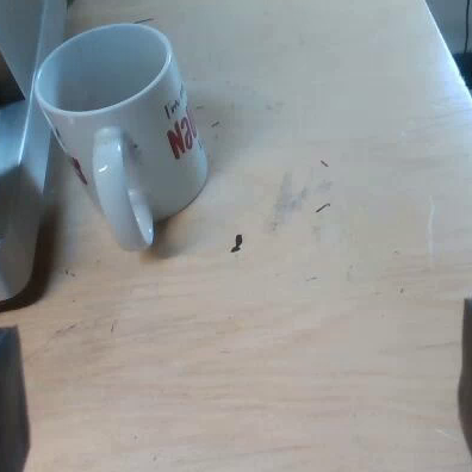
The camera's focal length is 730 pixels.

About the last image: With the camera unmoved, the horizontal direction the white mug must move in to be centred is right.
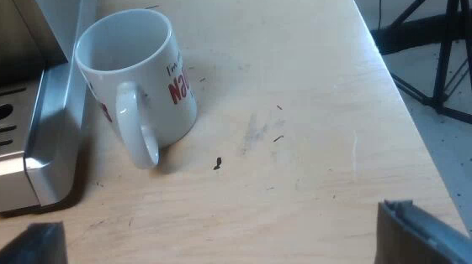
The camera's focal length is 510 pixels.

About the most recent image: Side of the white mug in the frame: left.
